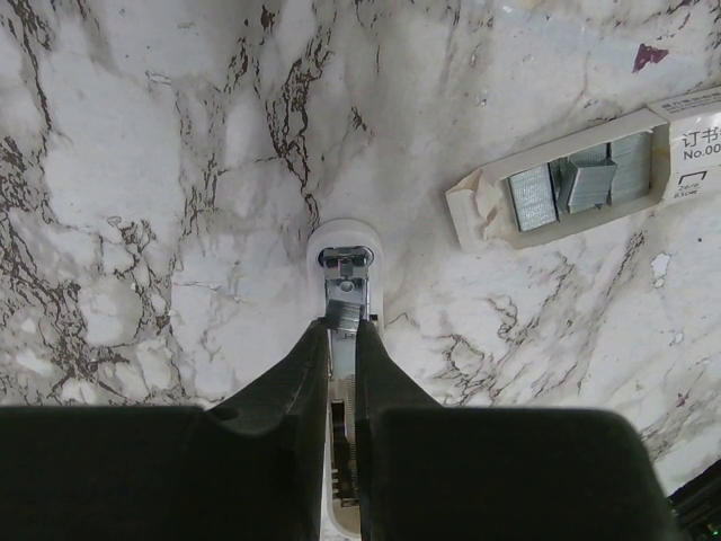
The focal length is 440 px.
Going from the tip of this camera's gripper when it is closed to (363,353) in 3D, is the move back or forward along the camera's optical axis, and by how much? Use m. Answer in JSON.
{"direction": "back", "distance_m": 0.037}

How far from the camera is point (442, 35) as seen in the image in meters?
0.120

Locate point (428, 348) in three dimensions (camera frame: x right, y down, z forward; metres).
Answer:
(0.029, 0.033, 0.200)

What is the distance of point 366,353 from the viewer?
112 mm

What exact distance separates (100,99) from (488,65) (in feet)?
0.363

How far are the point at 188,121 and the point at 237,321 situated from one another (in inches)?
3.25

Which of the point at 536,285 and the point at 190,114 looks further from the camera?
the point at 536,285

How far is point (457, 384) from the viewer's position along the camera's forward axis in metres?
0.219

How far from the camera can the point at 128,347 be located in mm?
186

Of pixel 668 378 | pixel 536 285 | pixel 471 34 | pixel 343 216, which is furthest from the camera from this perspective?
pixel 668 378

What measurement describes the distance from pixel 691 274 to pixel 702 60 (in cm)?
9.1

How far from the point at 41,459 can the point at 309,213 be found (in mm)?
125

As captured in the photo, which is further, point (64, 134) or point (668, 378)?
point (668, 378)

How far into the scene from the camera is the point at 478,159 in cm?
14.4

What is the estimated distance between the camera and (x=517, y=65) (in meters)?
0.126

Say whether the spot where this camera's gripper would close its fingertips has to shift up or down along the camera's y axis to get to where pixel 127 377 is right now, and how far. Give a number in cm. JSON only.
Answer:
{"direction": "down", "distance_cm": 2.7}

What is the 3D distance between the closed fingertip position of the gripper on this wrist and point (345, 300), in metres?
0.011

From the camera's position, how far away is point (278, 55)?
12.0cm

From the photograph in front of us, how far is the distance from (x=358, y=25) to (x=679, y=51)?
9.3 centimetres

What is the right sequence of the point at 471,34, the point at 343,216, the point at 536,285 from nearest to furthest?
the point at 471,34
the point at 343,216
the point at 536,285

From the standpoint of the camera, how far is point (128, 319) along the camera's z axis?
176mm

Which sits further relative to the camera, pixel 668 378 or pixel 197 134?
pixel 668 378

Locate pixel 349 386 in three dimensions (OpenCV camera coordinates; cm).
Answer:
(-0.5, 4.0, 16.1)

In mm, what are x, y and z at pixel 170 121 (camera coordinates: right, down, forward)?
(-57, -45, 129)

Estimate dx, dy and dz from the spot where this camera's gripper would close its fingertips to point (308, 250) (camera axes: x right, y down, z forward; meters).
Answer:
(-0.013, -0.027, 0.003)

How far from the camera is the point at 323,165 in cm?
14.1

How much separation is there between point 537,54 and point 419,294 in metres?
0.093
